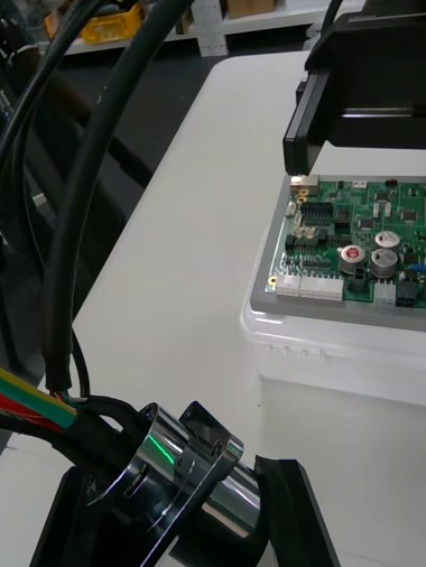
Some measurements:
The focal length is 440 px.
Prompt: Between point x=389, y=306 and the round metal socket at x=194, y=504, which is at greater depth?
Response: Point x=389, y=306 is more distant.

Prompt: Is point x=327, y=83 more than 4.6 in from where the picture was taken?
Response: yes

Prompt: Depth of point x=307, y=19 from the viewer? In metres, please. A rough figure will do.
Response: Looks like 2.25 m.

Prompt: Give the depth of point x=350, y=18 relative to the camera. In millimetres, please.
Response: Looks like 216 mm.

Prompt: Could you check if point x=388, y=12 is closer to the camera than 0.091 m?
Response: no

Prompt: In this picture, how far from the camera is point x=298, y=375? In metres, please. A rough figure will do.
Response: 0.45 m from the camera.

